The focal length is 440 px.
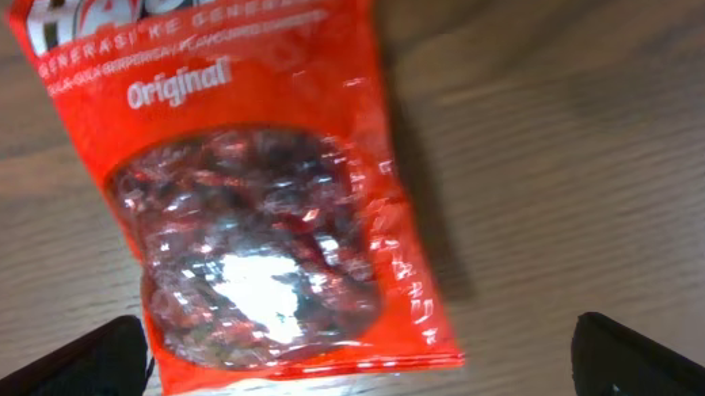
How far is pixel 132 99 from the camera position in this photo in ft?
0.397

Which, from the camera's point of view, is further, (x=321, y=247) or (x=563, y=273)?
(x=563, y=273)

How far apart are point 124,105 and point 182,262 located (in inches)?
1.95

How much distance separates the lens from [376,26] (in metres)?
0.139

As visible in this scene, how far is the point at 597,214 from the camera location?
0.154 m

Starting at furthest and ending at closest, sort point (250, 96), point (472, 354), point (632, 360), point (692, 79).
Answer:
1. point (472, 354)
2. point (692, 79)
3. point (250, 96)
4. point (632, 360)

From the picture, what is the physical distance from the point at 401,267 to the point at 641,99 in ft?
0.316

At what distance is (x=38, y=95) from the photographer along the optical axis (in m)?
0.151

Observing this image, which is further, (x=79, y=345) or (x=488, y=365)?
(x=488, y=365)

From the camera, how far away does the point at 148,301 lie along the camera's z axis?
0.477 feet

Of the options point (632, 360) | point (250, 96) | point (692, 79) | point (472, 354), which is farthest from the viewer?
point (472, 354)

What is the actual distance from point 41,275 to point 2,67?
7.9cm

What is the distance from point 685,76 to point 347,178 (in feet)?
0.375

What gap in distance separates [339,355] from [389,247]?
0.134ft

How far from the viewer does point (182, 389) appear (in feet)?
0.510

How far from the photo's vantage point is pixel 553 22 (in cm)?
13.7

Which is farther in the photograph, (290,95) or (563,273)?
(563,273)

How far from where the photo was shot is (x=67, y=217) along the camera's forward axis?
0.163 m

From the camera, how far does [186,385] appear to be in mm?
154

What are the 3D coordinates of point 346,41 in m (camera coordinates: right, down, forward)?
(-0.002, -0.043, 0.119)

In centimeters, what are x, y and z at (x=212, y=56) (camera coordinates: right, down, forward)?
(-3.8, -3.8, 11.7)

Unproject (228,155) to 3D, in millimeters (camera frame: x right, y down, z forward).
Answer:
(-35, -12, 124)

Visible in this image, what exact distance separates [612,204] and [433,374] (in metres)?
0.093
